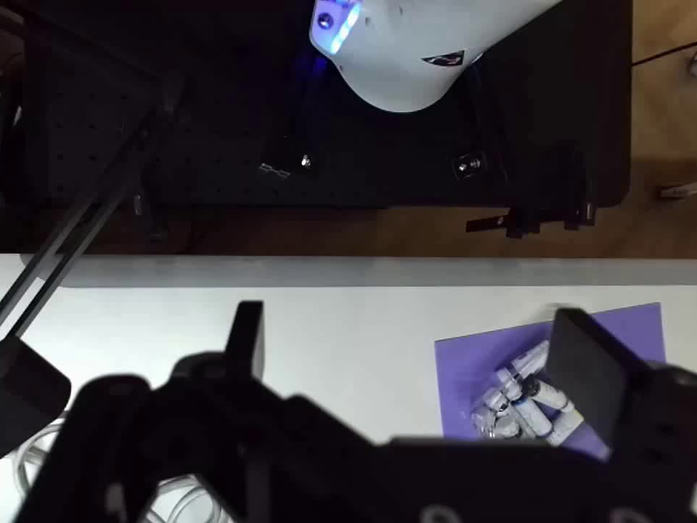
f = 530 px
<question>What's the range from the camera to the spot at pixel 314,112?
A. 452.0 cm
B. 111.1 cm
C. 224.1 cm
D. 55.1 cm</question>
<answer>D.</answer>
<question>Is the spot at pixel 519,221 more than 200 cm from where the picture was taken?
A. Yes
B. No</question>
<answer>B.</answer>
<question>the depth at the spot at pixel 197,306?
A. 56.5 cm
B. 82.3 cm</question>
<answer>A.</answer>
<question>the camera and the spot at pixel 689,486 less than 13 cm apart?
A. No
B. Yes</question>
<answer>B.</answer>
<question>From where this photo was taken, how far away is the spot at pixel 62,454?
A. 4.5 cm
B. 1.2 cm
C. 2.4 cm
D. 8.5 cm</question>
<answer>D.</answer>
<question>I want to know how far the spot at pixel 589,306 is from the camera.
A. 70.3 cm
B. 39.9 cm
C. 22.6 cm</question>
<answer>A.</answer>
